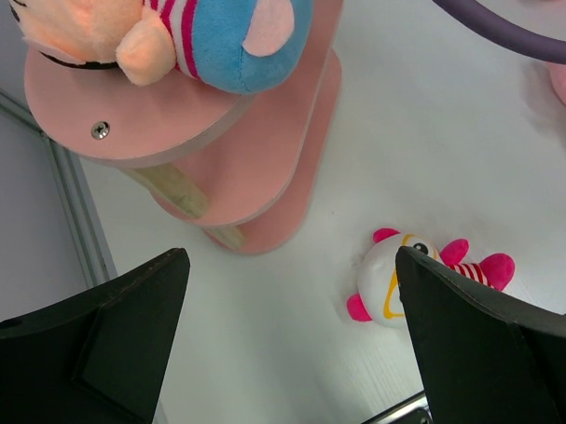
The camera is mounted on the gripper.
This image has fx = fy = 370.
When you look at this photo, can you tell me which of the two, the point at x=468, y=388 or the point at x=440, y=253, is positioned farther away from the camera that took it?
The point at x=440, y=253
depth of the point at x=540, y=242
50.4 cm
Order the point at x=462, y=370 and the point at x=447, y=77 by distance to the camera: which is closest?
The point at x=462, y=370
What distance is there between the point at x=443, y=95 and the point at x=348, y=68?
16.6 cm
